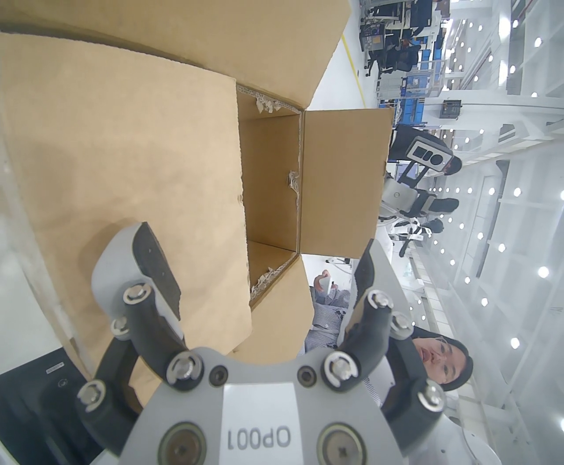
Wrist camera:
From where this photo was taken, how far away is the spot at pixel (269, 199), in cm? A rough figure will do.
roughly 37 cm

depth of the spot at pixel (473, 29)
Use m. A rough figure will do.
roughly 4.82 m

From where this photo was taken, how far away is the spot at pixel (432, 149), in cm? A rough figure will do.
roughly 33 cm

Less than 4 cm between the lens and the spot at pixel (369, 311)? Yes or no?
no

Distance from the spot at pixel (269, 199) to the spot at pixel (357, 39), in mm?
roughly 4961 mm

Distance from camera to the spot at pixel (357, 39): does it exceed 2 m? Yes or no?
yes

